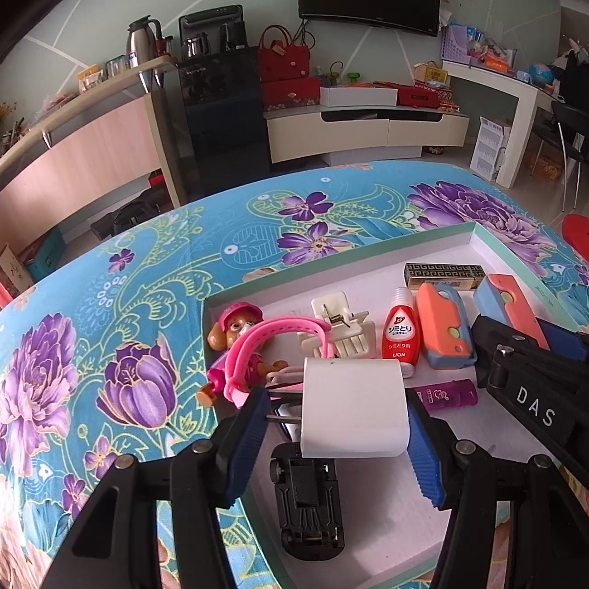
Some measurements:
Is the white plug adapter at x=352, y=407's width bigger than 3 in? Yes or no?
No
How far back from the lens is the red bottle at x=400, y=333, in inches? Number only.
7.6
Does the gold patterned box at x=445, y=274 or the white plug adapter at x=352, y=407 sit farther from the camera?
gold patterned box
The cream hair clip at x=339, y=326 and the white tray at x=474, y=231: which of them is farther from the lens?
white tray
